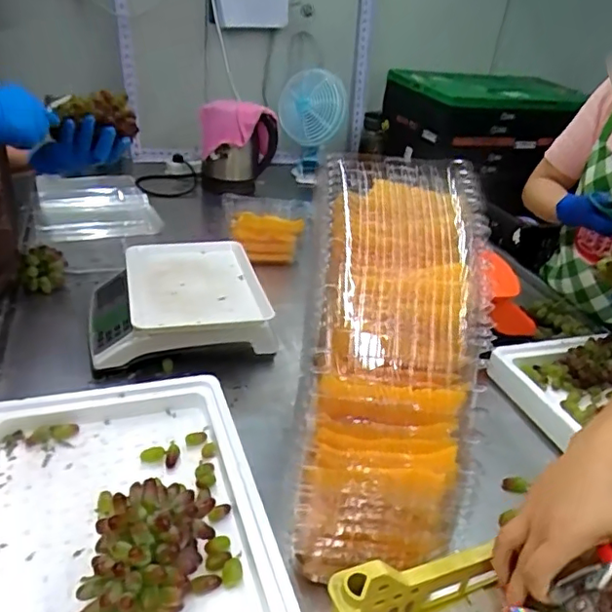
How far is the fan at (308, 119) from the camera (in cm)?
159.1
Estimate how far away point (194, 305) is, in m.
0.903
